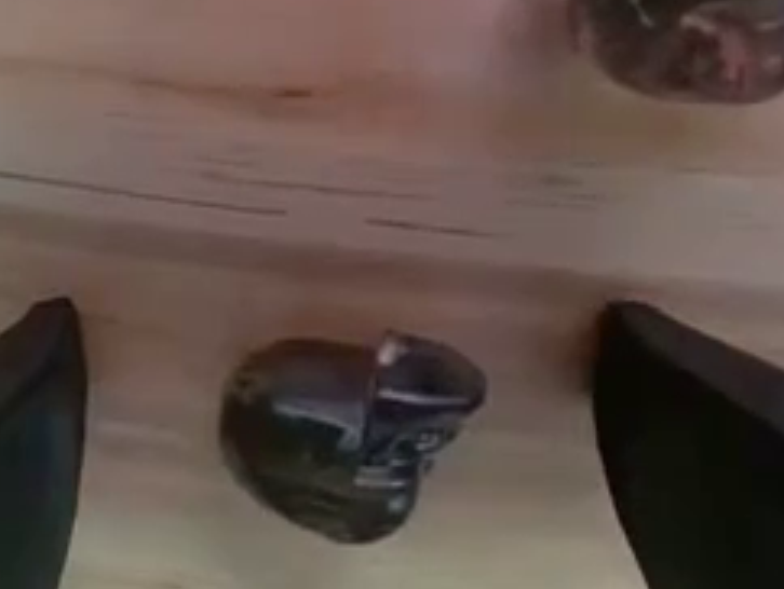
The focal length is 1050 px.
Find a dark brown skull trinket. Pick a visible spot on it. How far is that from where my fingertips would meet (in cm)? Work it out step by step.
Where the fingertips would meet: at (355, 347), depth ≈ 10.9 cm
Dark brown skull trinket: at (348, 435), depth ≈ 10.1 cm
Forward = object depth − fingertip depth = 10.1 − 10.9 = -0.8 cm
Right of the fingertips ≈ -0.1 cm
Down from the fingertips ≈ 0.7 cm
Distance = √(forward² + right² + down²) = √((-0.8)² + (-0.1)² + 0.7²) = 1.1 cm
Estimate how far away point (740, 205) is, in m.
0.10
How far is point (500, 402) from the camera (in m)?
0.11
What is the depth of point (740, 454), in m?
0.08
